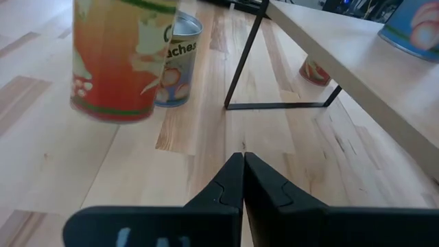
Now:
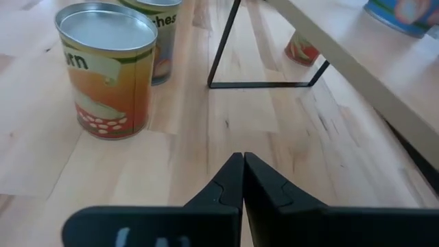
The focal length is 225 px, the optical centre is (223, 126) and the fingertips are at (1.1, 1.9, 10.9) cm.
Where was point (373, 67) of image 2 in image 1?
[385, 94]
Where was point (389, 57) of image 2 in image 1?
[403, 84]
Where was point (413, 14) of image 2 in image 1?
[430, 41]
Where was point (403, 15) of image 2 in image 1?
[419, 41]
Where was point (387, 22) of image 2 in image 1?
[403, 48]
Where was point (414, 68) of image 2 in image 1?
[432, 95]
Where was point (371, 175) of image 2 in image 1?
[392, 200]
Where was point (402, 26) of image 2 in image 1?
[418, 52]
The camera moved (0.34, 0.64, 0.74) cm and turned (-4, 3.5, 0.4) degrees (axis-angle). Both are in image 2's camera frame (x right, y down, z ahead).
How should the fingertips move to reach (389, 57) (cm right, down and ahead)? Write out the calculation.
In image 1: (403, 84)
Lens distortion: small
Corrected for the turn = (403, 84) rotated by (4, -3.5, -0.4) degrees = (384, 69)
Parallax in y = 69 - 57 = 12 px
Pixels from centre = 69 - 126 = -57 px
Depth = (focal length × move down - pixels from centre × move ahead) / parallax = (225 × 0.64 - (-57) × 0.74) / 12 = (144 - (-42.18)) / 12 = 186.18 / 12 = 15.5 cm
Right of the camera ≈ 11.6 cm
Down from the camera ≈ -4.8 cm
From the fingertips = (right, down, depth) - fingertips = (11.6, -4.8, 15.5) - (1.1, 1.9, 10.9) = (10.5, -6.7, 4.6) cm
Between the fingers? no
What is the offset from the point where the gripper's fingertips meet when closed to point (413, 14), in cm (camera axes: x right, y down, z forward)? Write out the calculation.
In image 1: (430, 41)
Lens distortion: small, but the parallax is too slight for a reliable depth
Depth by eye ≈ 20.2 cm
Right of the camera ≈ 17.3 cm
Down from the camera ≈ -10.1 cm
From the fingertips = (right, down, depth) - fingertips = (17.3, -10.1, 20.2) - (1.1, 1.9, 10.9) = (16.2, -12.0, 9.3) cm
Between the fingers? no
